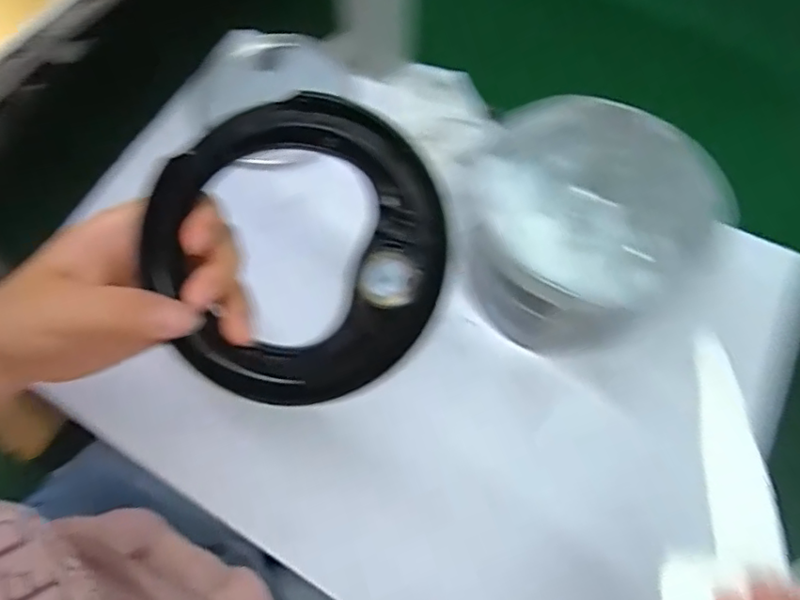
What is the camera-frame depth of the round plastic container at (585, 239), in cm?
36.8
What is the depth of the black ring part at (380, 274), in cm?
25.8
